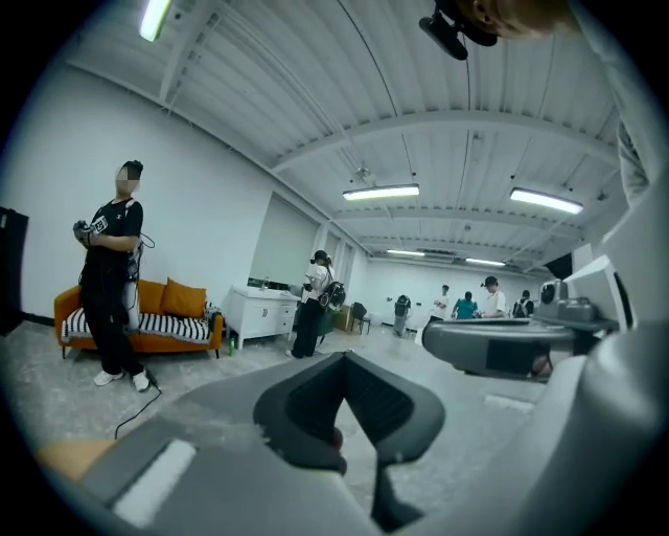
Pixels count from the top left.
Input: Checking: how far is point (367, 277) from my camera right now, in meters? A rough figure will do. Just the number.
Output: 5.66
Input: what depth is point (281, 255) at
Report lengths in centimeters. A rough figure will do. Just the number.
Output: 292
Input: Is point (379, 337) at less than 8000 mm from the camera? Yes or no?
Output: yes
